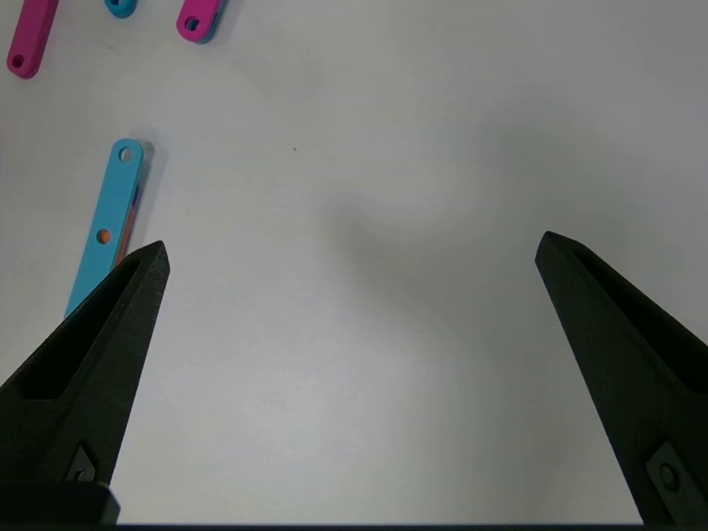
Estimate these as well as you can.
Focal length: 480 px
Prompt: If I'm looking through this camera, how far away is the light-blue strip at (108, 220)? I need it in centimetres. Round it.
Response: approx. 27 centimetres

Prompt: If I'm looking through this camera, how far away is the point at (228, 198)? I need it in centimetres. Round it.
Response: approx. 28 centimetres

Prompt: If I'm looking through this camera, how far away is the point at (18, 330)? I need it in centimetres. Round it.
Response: approx. 28 centimetres

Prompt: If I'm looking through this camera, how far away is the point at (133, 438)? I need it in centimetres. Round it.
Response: approx. 27 centimetres

